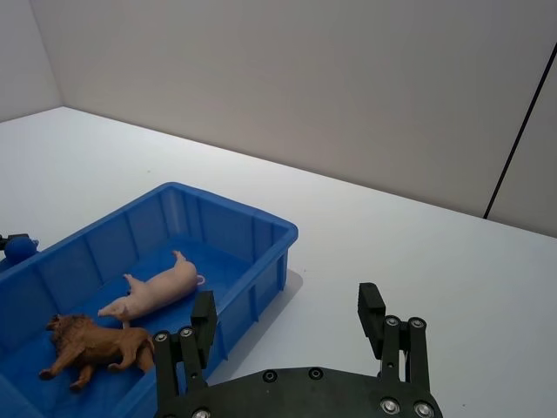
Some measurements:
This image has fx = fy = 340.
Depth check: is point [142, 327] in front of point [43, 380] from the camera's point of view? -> no
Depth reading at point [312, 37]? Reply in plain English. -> Point [312, 37] sits about 48 centimeters away.
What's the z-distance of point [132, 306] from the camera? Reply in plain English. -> Maybe 30 centimeters.
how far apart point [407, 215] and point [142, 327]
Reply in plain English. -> Roughly 36 centimeters in a straight line.
